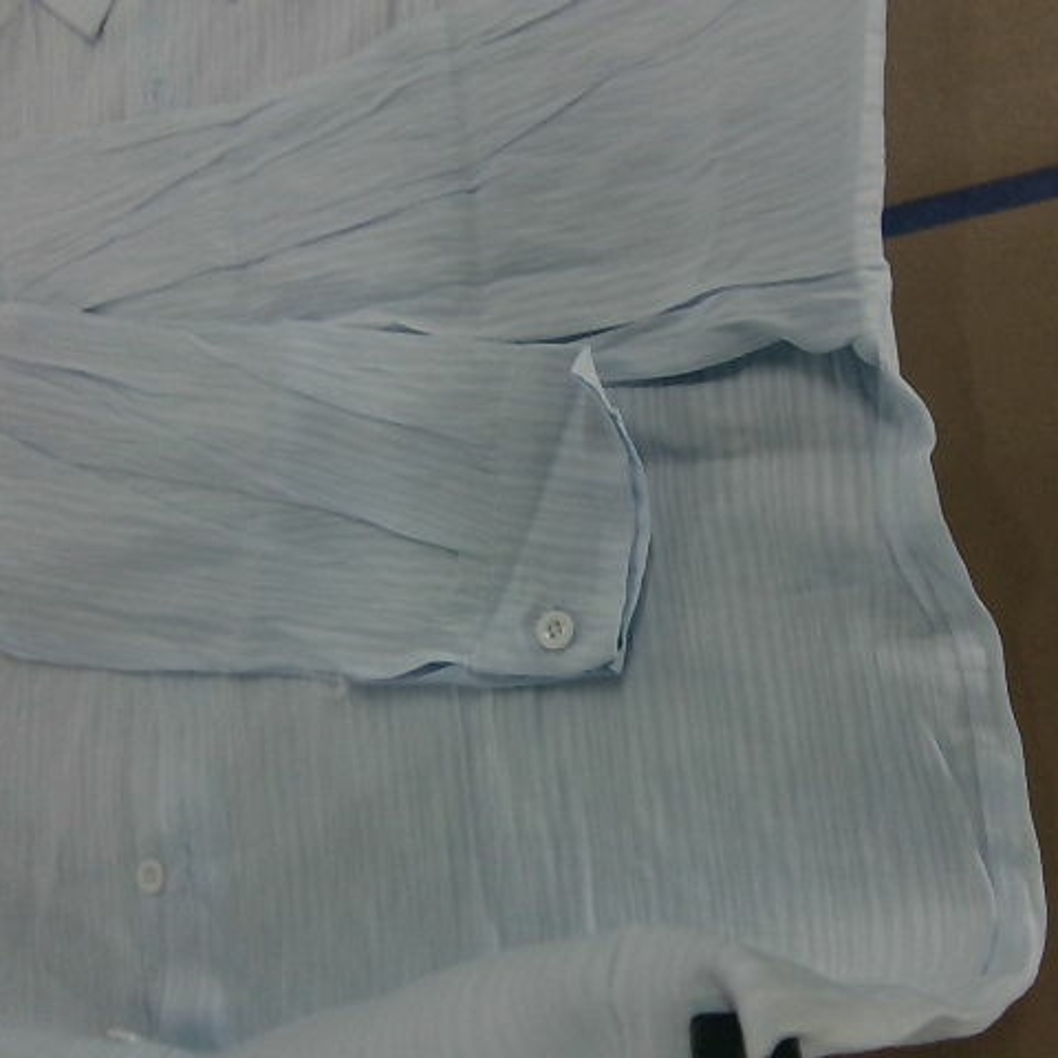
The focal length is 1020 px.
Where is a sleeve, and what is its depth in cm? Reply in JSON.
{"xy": [190, 497], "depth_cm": 37.1}
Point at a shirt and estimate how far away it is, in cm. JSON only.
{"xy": [472, 651], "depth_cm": 33.1}
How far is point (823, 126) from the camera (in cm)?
31.0
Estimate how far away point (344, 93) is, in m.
0.373
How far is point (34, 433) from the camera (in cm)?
39.5
